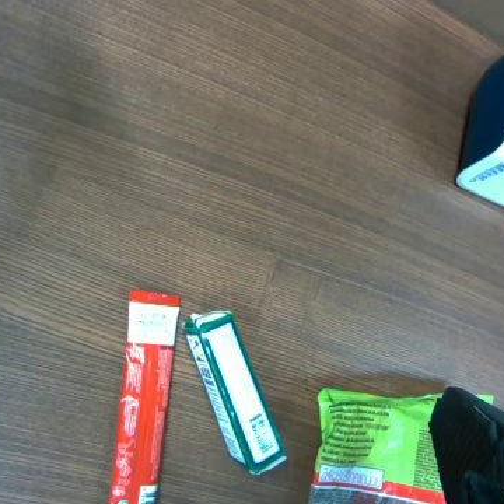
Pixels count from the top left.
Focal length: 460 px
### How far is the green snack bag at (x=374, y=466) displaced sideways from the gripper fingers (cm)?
right by 11.2

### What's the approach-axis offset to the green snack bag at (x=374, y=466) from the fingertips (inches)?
5.5

